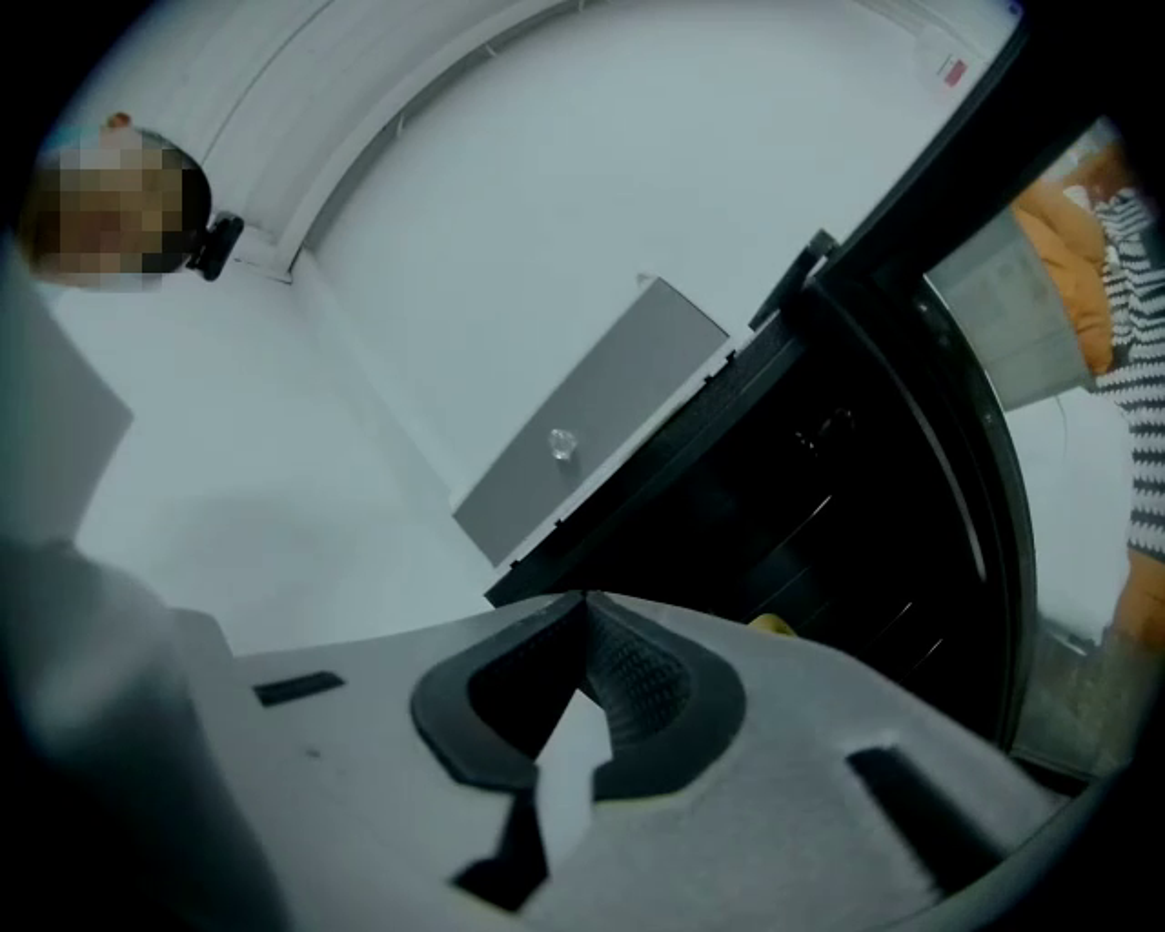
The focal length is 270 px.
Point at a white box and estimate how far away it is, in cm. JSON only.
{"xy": [592, 428], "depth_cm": 17.8}
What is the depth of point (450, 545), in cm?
64.2
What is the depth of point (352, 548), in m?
0.446
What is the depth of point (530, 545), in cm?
20.7
